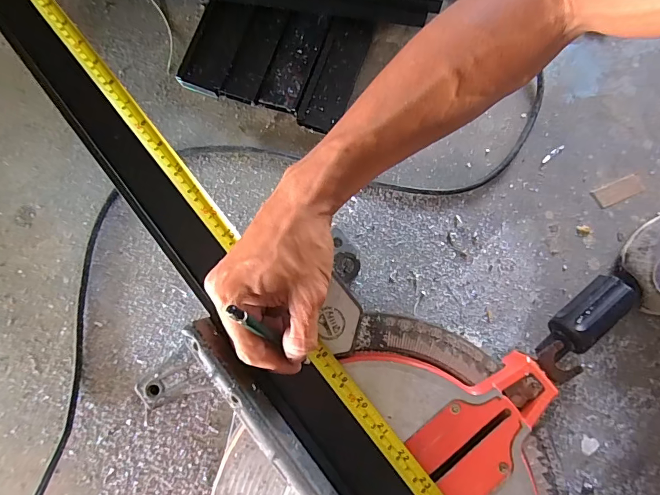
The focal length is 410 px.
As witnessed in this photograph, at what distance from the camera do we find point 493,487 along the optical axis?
0.34 metres

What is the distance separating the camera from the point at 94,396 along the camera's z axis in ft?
1.39

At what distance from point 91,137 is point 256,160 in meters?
0.16

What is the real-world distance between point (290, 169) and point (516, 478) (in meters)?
0.31

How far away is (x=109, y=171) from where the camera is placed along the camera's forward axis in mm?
359

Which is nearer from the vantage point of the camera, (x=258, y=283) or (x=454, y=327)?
(x=258, y=283)

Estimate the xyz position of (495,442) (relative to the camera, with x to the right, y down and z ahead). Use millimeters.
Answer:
(140, 163, 343)

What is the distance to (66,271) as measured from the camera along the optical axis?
1.444 feet

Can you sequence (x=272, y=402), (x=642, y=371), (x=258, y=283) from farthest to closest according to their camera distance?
1. (x=642, y=371)
2. (x=272, y=402)
3. (x=258, y=283)

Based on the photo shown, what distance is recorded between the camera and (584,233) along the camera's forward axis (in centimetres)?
43.0

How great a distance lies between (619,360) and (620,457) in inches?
3.67

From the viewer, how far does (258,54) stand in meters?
0.45

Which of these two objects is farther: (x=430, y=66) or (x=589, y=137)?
(x=589, y=137)

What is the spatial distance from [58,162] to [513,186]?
0.50 metres

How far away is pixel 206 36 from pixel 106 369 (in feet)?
1.23

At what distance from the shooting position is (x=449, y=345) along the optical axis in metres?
0.37

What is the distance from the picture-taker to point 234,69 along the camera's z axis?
446mm

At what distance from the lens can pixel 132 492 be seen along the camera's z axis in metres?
0.41

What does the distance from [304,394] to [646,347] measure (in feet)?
1.18

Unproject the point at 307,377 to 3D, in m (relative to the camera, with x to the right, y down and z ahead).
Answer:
(-0.018, 0.105, 0.335)

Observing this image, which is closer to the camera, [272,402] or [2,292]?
[272,402]

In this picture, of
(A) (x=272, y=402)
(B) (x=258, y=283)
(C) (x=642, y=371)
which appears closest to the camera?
(B) (x=258, y=283)

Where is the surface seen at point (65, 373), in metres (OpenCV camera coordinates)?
(-0.267, 0.127, 0.428)
